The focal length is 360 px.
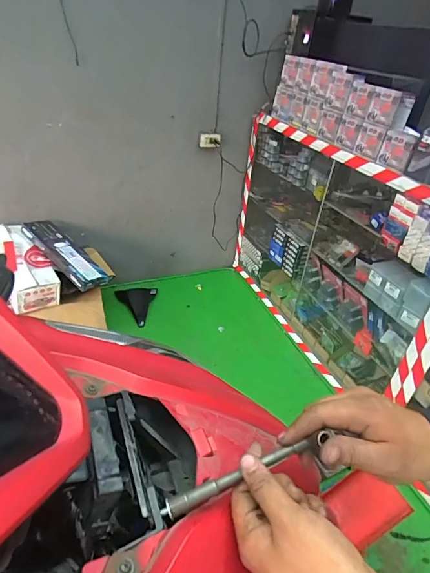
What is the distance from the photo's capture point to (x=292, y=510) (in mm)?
273

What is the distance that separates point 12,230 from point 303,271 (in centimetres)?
152.6

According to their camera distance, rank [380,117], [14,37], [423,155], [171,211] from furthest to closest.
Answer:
1. [171,211]
2. [14,37]
3. [380,117]
4. [423,155]

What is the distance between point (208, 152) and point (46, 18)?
920mm

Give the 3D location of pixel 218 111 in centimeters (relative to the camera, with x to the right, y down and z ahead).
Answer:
(2.0, -97.1, 201.3)

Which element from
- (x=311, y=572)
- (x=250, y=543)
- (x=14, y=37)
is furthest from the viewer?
(x=14, y=37)

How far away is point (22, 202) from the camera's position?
6.412 feet

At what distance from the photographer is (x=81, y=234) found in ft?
7.097

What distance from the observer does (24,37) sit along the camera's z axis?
152.0cm

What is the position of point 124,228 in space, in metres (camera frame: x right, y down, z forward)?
(-0.555, -0.357, 2.222)

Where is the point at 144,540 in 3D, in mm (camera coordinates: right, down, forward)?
(-55, 196, 281)

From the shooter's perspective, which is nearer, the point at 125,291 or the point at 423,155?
the point at 423,155

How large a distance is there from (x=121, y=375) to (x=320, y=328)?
166.5cm

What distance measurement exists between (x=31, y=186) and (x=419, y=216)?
182.8cm

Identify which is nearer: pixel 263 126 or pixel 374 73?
pixel 374 73

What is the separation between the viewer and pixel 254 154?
7.155 feet

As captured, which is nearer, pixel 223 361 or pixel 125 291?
pixel 223 361

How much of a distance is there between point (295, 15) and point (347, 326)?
5.054 feet

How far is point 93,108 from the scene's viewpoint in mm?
1783

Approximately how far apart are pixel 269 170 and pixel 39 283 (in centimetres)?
137.3

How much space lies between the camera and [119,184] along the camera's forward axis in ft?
6.749

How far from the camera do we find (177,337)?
2071 mm

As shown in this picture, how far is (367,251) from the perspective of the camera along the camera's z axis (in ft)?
5.527
